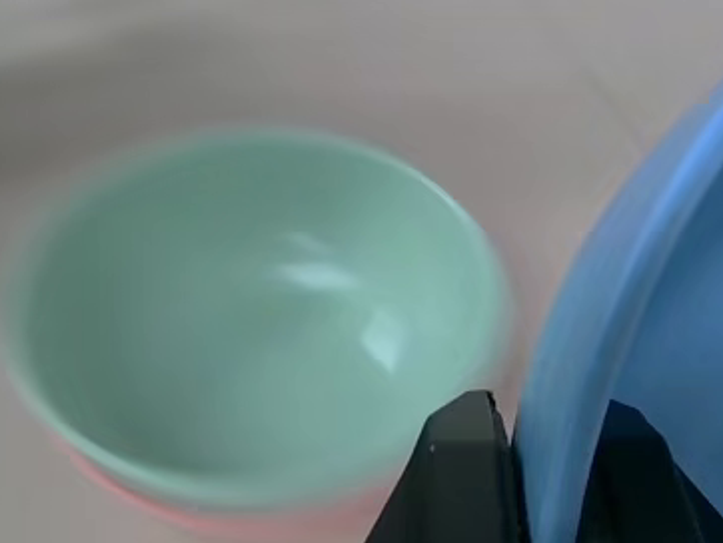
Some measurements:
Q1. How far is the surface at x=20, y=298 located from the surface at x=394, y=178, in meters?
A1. around 0.118 m

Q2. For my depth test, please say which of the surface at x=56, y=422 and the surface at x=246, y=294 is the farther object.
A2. the surface at x=246, y=294

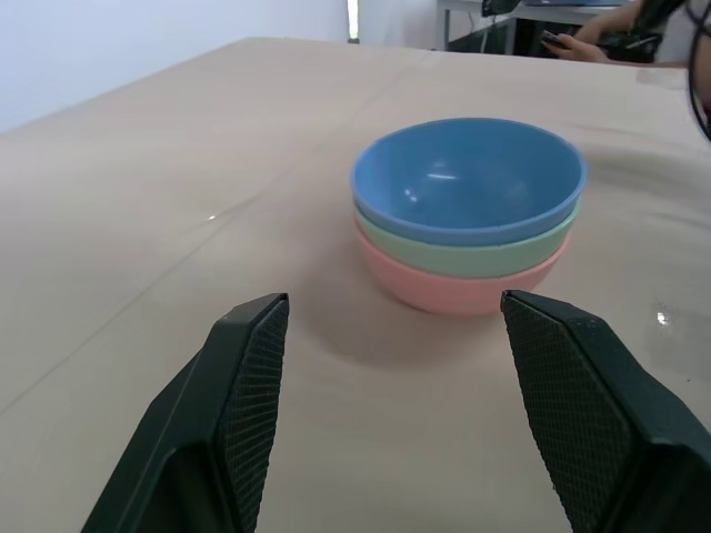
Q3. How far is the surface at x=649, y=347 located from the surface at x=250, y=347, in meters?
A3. around 0.260 m

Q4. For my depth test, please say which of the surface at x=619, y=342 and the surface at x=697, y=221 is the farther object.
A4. the surface at x=697, y=221

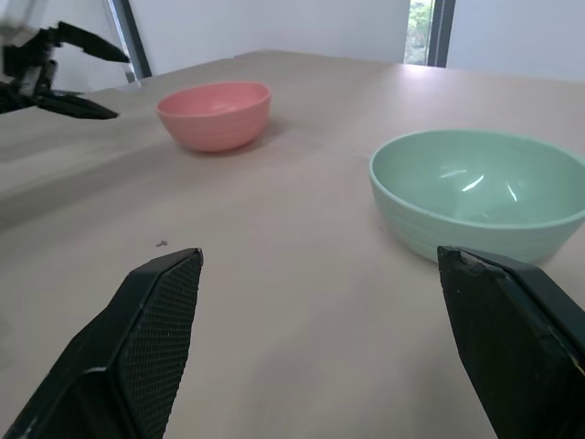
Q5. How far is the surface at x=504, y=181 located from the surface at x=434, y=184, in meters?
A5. around 0.048 m

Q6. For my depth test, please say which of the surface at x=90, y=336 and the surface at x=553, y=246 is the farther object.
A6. the surface at x=553, y=246

